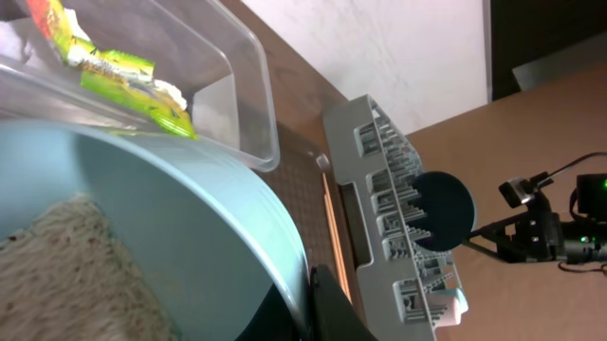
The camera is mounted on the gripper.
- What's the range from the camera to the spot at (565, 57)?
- 90.8 centimetres.
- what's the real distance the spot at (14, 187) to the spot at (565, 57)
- 123.6 centimetres.
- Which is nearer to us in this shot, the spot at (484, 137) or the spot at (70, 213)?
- The spot at (70, 213).
